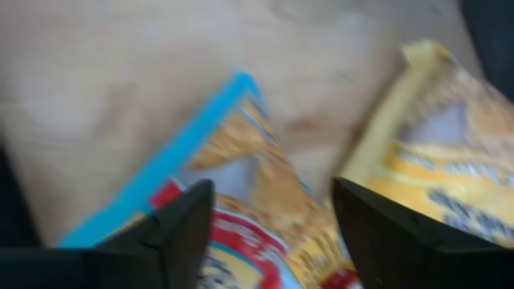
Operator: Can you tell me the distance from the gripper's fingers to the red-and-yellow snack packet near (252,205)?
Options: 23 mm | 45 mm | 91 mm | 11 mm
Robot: 23 mm
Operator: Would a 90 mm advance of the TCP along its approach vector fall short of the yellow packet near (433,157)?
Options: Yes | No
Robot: No
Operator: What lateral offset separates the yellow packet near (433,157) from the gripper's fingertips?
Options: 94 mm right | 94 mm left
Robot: 94 mm right
